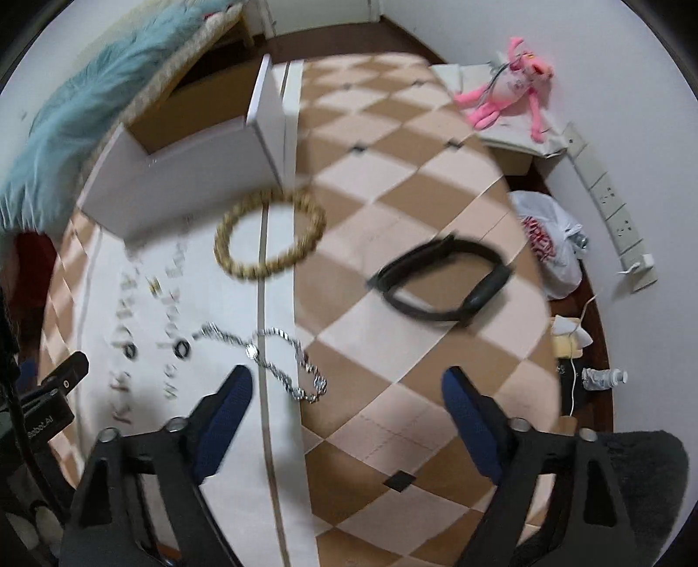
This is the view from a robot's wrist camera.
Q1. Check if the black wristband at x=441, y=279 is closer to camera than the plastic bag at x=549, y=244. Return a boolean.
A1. True

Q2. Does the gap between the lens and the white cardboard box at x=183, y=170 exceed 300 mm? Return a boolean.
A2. False

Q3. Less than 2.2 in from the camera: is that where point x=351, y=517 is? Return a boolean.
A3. False

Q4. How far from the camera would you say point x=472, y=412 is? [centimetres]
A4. 7.7 cm

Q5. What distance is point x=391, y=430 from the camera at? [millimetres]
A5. 135 mm

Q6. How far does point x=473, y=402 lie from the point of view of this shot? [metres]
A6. 0.078 m

